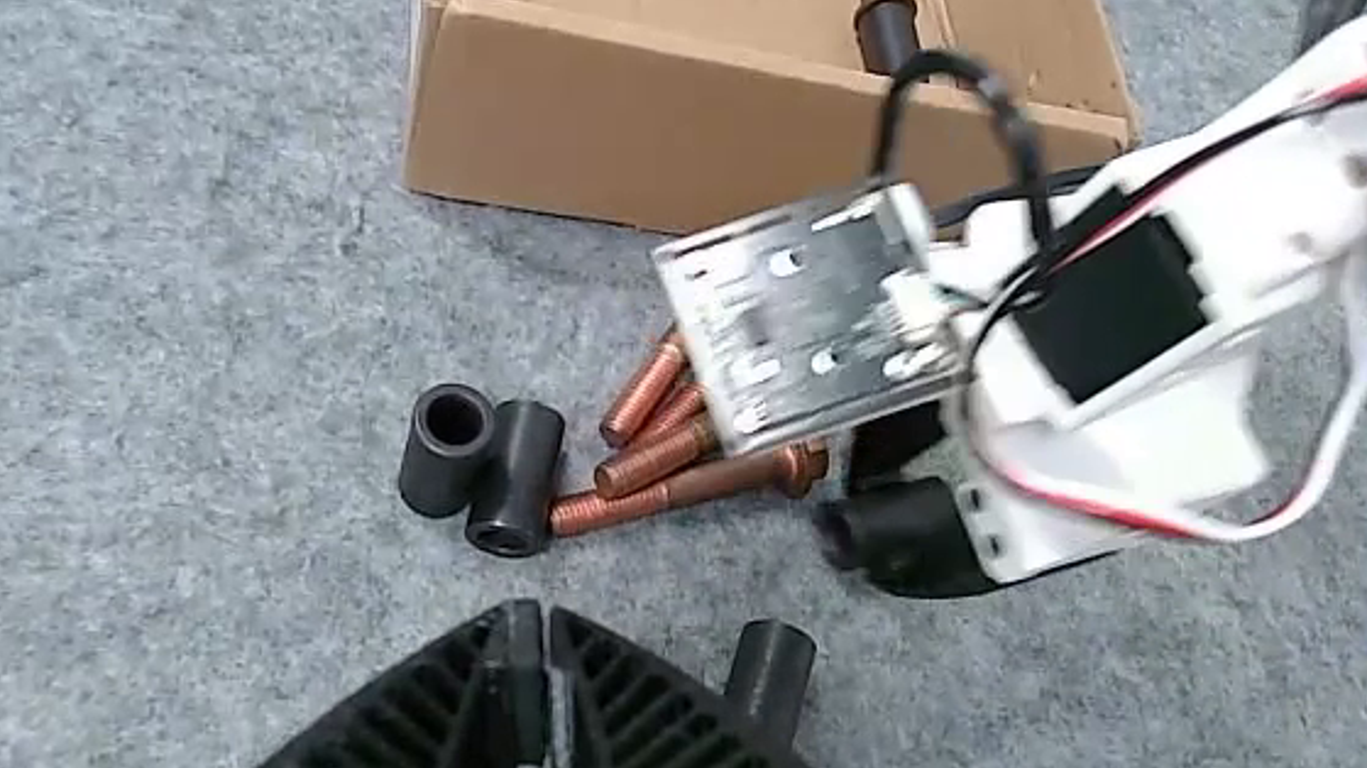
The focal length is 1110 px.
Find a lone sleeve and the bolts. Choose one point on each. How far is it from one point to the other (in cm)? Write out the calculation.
Lone sleeve: at (764, 676), depth ≈ 23.7 cm
Bolts: at (690, 448), depth ≈ 25.7 cm
Difference in the image plane ≈ 5.0 cm
Depth difference = 25.7 - 23.7 = 2.0 cm
Straight-line distance = √(difference in the image plane² + depth difference²) = √(5.0² + 2.0²) = 5.4 cm
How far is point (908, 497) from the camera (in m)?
0.236
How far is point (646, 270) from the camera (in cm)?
29.3
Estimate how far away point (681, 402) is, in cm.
26.6
